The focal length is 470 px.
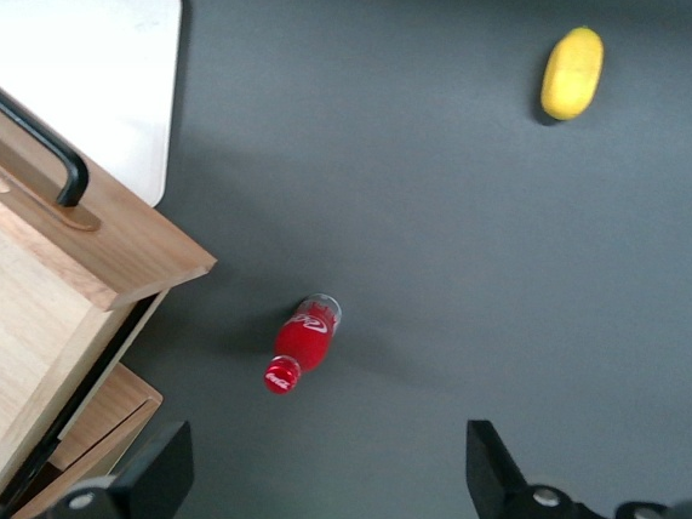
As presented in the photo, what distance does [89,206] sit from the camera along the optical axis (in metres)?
0.318

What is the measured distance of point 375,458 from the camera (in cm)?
61.6

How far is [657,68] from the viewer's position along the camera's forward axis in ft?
1.621

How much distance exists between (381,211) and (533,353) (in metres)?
0.256

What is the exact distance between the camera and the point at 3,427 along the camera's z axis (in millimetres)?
400

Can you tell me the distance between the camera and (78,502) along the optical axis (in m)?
0.096

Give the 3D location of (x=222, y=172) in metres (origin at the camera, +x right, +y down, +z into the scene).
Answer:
(-0.149, -0.104, 0.567)

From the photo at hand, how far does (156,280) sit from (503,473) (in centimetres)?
25.9

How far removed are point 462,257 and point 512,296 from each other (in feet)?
0.251

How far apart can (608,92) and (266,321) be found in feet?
1.566

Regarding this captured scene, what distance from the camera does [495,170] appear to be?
0.531m

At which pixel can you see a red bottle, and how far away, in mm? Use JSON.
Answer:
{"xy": [299, 341], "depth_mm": 449}

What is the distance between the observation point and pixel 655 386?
55.7 cm

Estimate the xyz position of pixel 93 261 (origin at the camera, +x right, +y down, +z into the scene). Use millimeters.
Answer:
(-144, 1, 268)

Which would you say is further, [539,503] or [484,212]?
[484,212]

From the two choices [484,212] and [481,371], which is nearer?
[484,212]

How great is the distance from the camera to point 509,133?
52.3 cm

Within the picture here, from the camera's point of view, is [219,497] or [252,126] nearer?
[252,126]
